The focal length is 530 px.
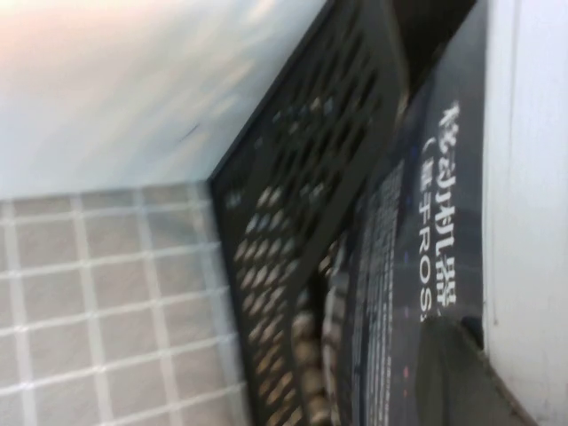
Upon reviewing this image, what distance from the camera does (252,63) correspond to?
0.347 metres

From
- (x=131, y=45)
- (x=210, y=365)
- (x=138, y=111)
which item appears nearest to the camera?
(x=131, y=45)

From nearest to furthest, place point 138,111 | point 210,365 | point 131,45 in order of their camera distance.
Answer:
point 131,45
point 138,111
point 210,365

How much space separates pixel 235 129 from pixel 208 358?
0.197 m

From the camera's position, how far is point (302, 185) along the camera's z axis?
355 mm

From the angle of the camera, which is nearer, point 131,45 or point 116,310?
point 131,45

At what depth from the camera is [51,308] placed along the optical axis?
1.406 ft

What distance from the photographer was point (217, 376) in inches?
18.17

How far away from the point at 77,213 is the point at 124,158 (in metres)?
0.071

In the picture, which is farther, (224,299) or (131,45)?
(224,299)

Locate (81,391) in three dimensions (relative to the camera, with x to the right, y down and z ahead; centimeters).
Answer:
(-15.3, 13.2, 41.4)

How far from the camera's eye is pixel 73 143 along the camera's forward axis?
0.396 meters

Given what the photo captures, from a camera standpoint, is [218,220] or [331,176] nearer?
[331,176]

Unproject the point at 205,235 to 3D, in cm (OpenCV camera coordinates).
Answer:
(-7.2, 1.5, 51.0)

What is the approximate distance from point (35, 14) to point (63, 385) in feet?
0.895

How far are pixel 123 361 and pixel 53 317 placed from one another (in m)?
0.065

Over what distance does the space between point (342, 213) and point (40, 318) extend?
262 millimetres

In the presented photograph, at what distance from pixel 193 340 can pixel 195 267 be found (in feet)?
0.219

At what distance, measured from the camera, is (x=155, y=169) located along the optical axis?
0.477m

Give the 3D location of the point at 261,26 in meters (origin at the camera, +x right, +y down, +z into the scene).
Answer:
(-0.011, -0.111, 0.309)

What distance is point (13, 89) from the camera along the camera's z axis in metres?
0.319

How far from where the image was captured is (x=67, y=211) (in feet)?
1.526

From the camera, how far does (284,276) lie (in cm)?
39.1
